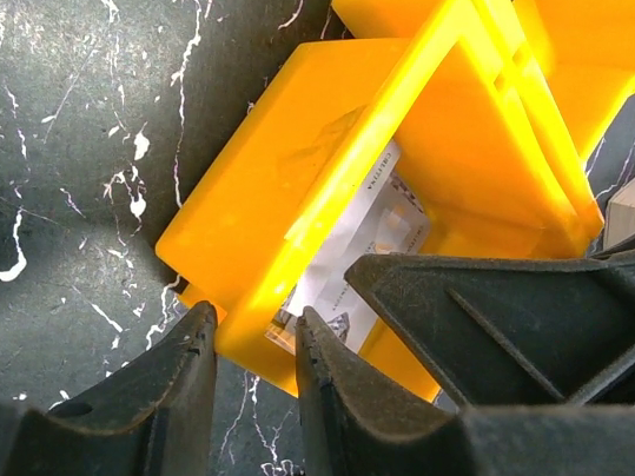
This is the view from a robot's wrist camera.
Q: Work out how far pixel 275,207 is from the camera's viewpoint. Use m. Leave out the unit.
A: 0.154
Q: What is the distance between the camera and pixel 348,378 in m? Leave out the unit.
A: 0.088
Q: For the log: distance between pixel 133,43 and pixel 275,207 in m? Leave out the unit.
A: 0.075
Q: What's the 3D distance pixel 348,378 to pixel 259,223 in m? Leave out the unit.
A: 0.076
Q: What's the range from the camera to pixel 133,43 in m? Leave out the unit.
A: 0.166
